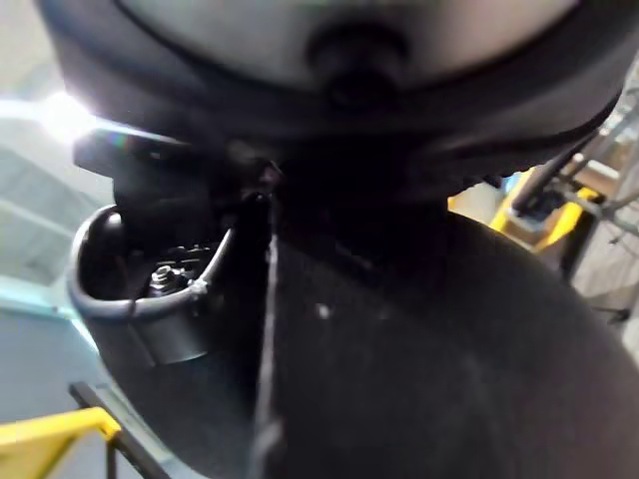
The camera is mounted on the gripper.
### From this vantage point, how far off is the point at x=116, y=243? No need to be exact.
Approx. 8 centimeters

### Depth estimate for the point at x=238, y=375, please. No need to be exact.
Approx. 7 centimeters

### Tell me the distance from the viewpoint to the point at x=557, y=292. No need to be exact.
Approx. 7 centimeters

